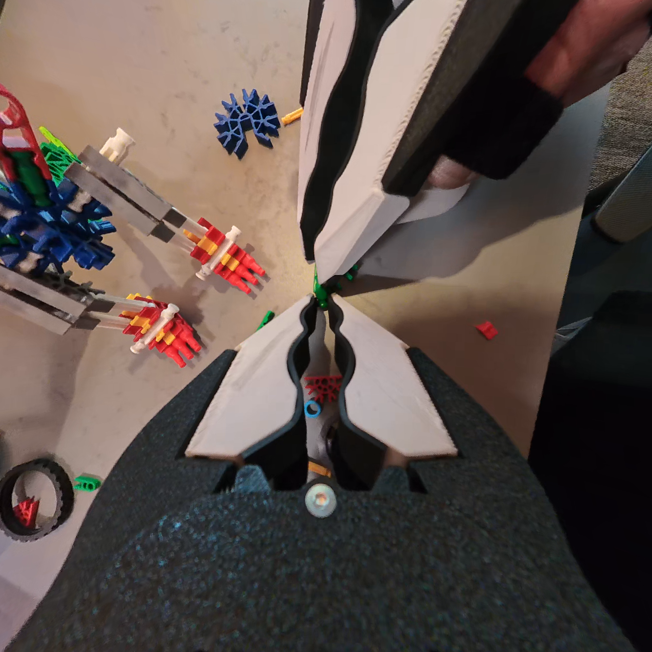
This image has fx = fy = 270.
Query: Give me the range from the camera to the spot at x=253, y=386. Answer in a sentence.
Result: The camera is 8.0 cm from the spot at x=253, y=386.
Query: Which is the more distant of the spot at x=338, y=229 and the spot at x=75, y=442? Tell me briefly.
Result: Farther: the spot at x=75, y=442
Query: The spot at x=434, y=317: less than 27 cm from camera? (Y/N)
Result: Y
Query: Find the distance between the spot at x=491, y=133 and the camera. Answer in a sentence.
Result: It's 7.4 cm away.
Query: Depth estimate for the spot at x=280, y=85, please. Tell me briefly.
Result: Somewhere near 16.3 cm.
